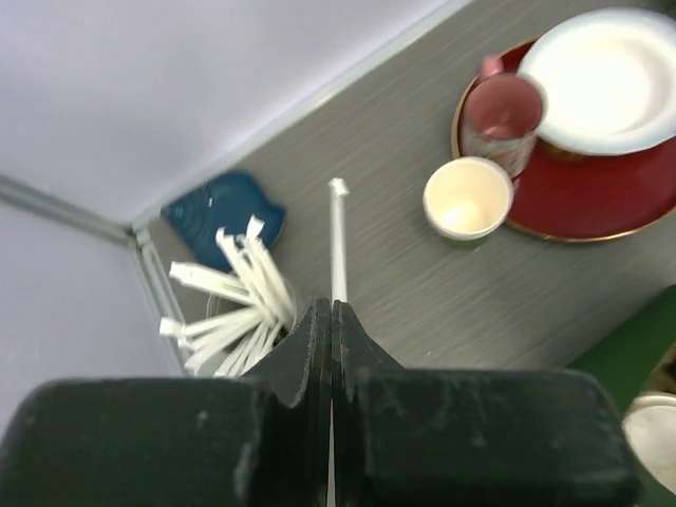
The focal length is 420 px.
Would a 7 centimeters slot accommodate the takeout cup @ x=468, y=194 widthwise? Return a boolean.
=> False
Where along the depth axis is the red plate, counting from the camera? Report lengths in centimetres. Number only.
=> 52.5
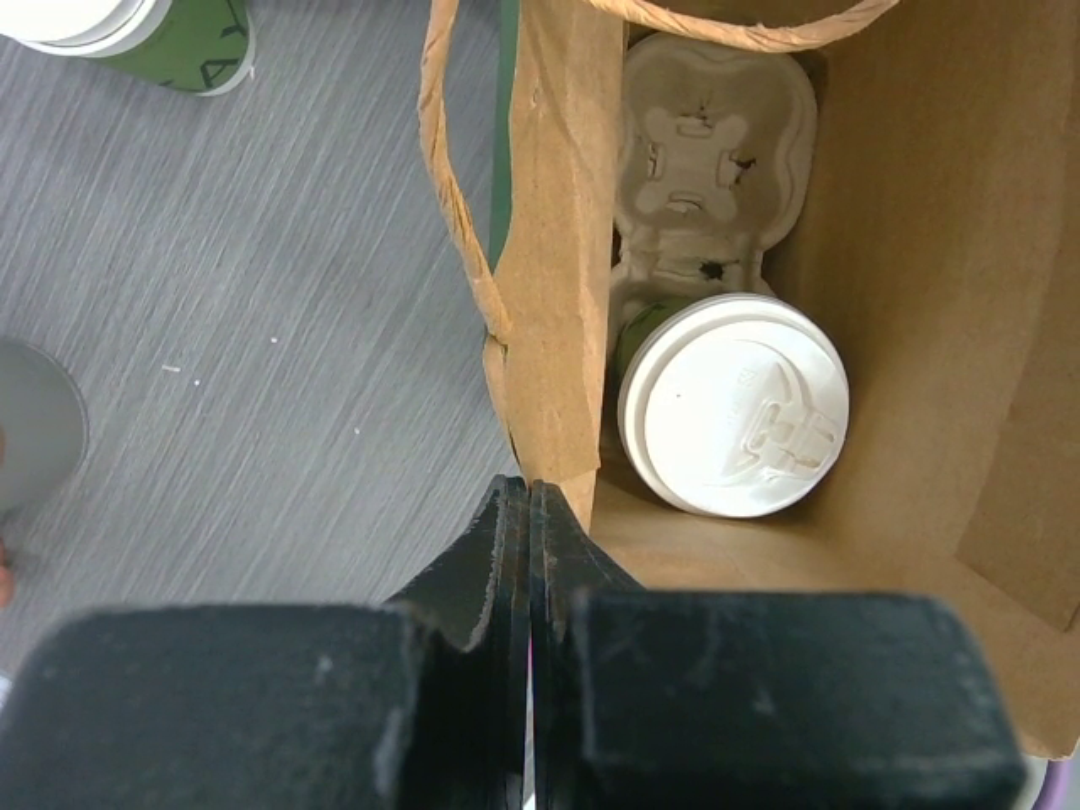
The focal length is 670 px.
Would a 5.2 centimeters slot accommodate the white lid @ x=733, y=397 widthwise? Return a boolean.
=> False
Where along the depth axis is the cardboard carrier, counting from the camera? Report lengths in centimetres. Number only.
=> 22.5
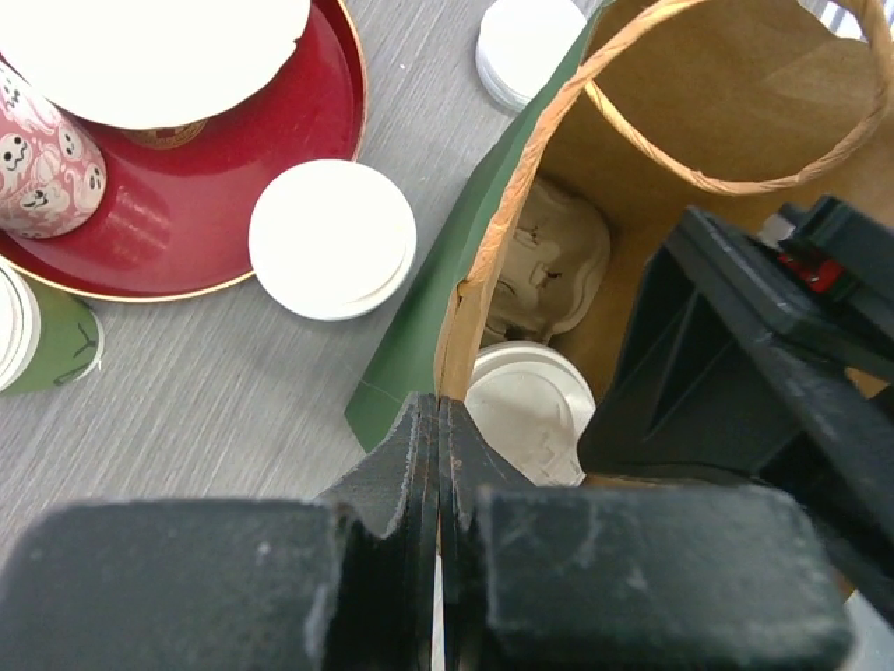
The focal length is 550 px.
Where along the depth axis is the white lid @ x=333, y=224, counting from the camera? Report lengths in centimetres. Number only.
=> 29.3
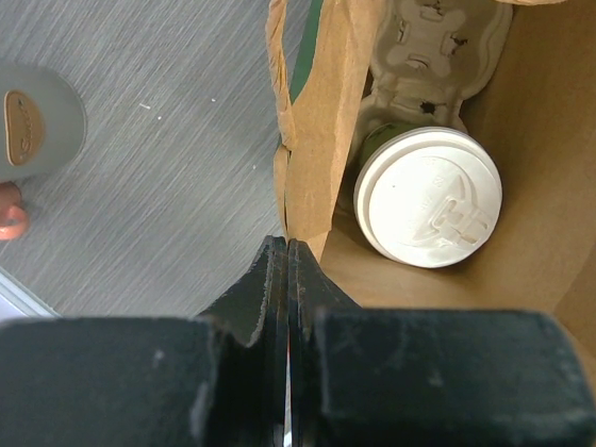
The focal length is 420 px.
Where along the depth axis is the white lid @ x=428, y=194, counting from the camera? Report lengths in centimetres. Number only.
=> 25.1
